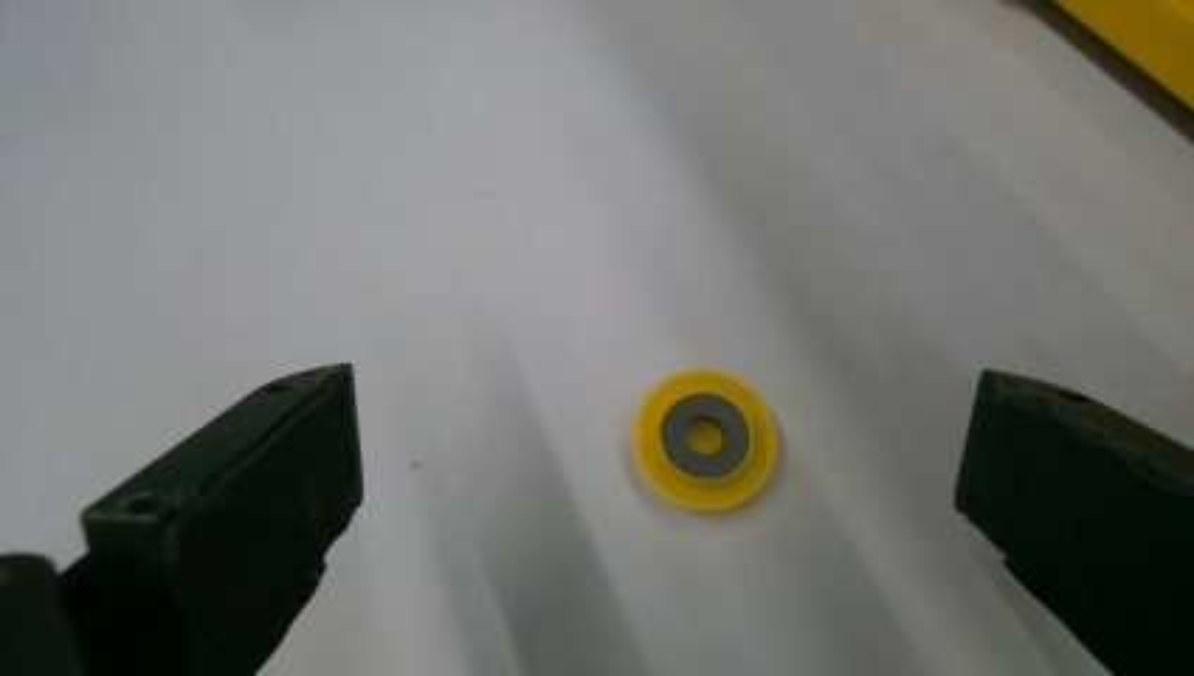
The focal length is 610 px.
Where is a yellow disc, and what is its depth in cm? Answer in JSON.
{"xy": [713, 494], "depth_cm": 12.5}
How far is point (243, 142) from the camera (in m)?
0.179
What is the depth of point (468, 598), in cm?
12.3
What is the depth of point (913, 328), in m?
0.140
